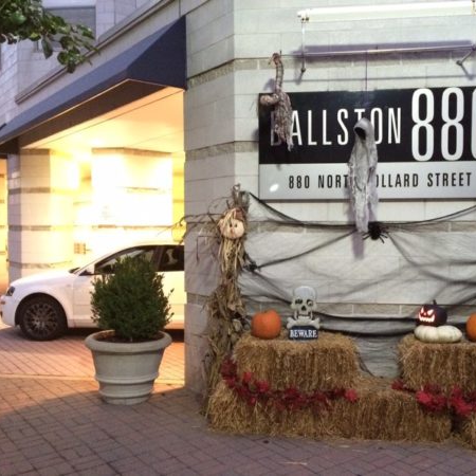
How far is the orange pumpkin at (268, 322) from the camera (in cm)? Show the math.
Endpoints: (250, 324), (281, 324)
Real size ≈ 29.3 cm
Size in pixels = 281 - 250 = 31 px
Focal length ≈ 590 px
Distance from the camera = focal length × real size / size in pixels = 590 × 29.3 / 31 = 557.6 cm
